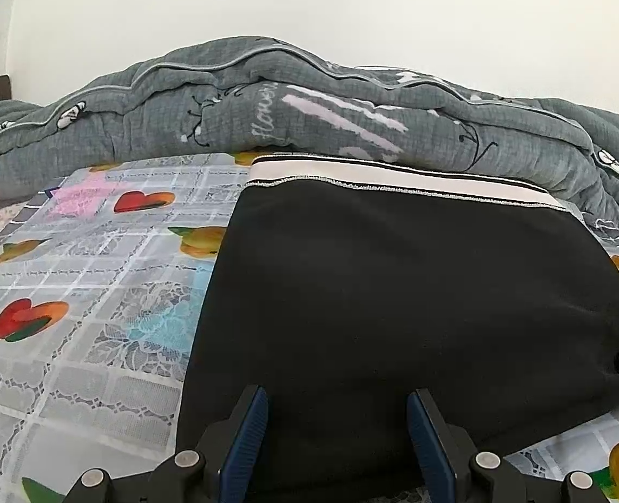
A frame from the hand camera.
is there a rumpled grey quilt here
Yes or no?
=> Yes
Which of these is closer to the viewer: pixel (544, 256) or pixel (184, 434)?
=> Pixel (184, 434)
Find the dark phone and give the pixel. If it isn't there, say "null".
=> null
